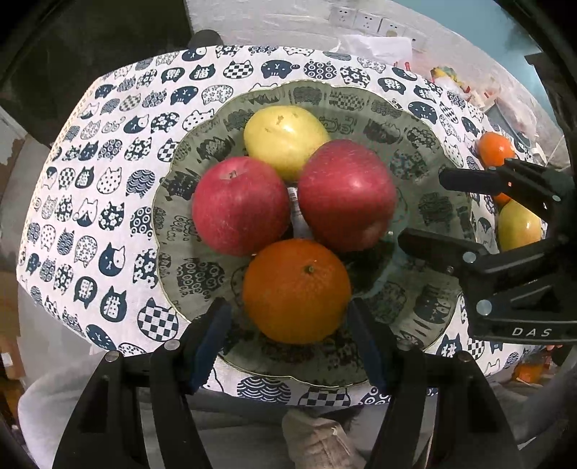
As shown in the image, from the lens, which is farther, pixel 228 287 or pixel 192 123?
pixel 192 123

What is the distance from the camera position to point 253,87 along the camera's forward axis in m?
0.22

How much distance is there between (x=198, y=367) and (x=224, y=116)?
194 mm

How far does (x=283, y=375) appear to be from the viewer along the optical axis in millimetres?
132

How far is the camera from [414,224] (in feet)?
0.58

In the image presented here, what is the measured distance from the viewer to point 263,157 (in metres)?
0.16

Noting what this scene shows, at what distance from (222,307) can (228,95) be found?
24.8cm

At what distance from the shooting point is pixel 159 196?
14.8cm

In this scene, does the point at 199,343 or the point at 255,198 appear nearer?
the point at 199,343

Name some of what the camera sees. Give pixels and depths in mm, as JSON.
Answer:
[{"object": "orange", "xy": [296, 288], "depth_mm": 110}, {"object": "smaller apple", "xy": [239, 205], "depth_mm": 126}, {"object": "yellow pear", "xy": [284, 141], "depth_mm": 148}]

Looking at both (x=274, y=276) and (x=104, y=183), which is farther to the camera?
(x=104, y=183)

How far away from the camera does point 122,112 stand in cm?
21.3

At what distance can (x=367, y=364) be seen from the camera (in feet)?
0.25

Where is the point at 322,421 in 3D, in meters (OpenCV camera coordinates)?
(0.058, 0.290, 0.272)

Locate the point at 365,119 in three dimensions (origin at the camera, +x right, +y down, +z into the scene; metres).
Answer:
(0.079, -0.124, 0.188)

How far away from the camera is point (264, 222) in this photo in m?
0.13

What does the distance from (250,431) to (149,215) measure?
376 mm

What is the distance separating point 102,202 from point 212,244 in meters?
0.18
